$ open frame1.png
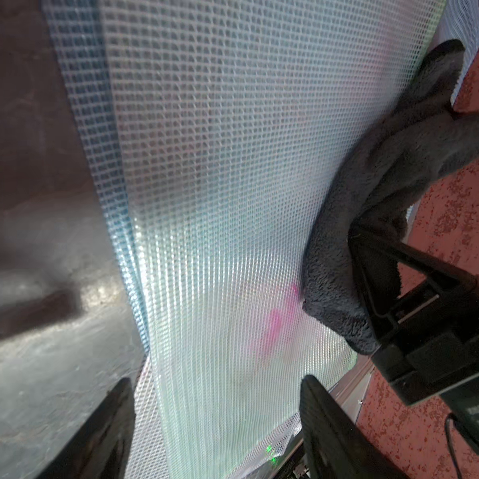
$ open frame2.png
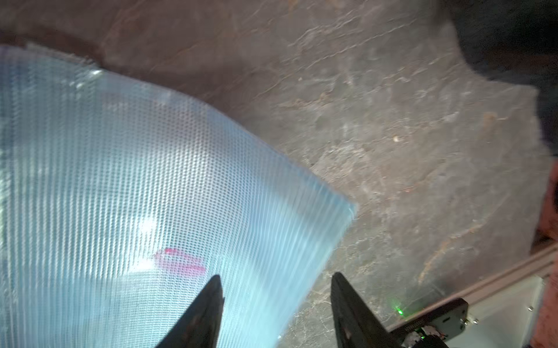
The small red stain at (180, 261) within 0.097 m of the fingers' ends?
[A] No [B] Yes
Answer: A
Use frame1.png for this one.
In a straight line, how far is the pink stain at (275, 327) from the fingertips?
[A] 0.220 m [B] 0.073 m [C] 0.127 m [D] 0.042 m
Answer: C
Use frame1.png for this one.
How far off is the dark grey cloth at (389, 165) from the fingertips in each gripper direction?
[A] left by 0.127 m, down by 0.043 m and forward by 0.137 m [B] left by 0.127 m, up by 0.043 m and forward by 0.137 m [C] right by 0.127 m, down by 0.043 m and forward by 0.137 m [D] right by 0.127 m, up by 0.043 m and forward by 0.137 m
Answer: D
